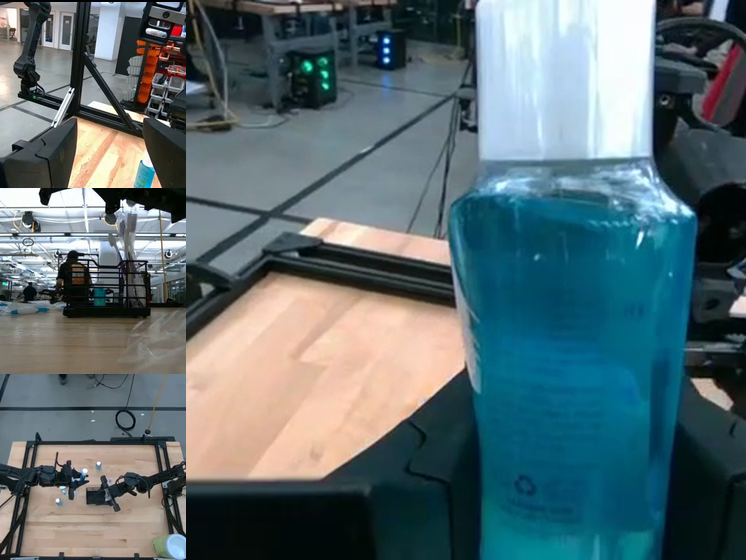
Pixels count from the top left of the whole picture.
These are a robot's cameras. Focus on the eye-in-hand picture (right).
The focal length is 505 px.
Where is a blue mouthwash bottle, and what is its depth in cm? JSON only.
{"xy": [571, 311], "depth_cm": 6.7}
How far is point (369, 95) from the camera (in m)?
5.170
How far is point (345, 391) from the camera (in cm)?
50.6
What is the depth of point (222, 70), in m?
4.227
